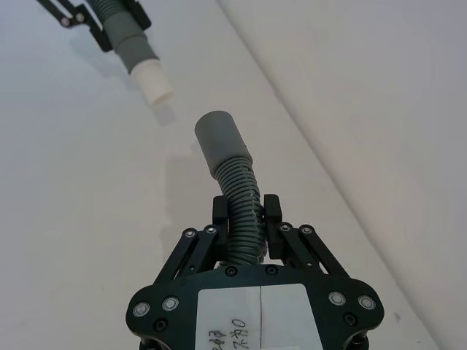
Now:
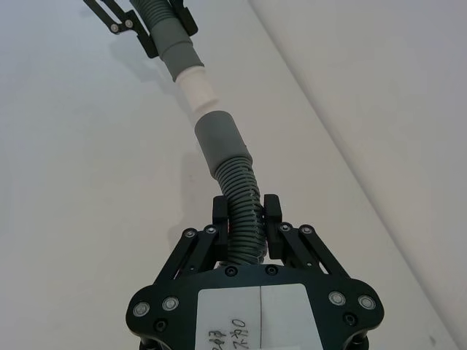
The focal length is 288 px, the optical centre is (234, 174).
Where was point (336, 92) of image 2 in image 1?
[299, 88]
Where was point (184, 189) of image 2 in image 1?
[149, 188]
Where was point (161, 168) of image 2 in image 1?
[125, 168]
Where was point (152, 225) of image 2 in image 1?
[117, 224]
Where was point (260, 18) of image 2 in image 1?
[223, 18]
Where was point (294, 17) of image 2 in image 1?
[256, 17]
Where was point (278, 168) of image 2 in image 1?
hidden
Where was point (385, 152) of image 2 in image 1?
[347, 144]
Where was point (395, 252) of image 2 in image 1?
[360, 238]
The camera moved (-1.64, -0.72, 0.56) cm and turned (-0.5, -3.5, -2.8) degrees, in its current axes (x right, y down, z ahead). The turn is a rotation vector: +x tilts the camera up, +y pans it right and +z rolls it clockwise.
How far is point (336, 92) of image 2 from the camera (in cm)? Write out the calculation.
In image 1: (299, 88)
Lens distortion: small
With the camera's turn undone = (299, 88) rotated by (0.5, 3.5, 2.8) degrees = (322, 88)
Disparity in x = 322 - 336 = -14 px
Pixels from centre = 322 - 234 = 88 px
Depth = (focal length × move right - pixels from centre × move ahead) / disparity = (288 × (-1.64) - 88 × 0.56) / (-14) = (-472.32 - 49.28) / (-14) = -521.6 / (-14) = 37.3 cm
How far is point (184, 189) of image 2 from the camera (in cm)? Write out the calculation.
In image 1: (149, 188)
Lens distortion: small
With the camera's turn undone = (149, 188) rotated by (0.5, 3.5, 2.8) degrees = (167, 182)
Disparity in x = 167 - 184 = -17 px
Pixels from centre = 167 - 234 = -67 px
Depth = (focal length × move right - pixels from centre × move ahead) / disparity = (288 × (-1.64) - (-67) × 0.56) / (-17) = (-472.32 - (-37.52)) / (-17) = -434.8 / (-17) = 25.6 cm
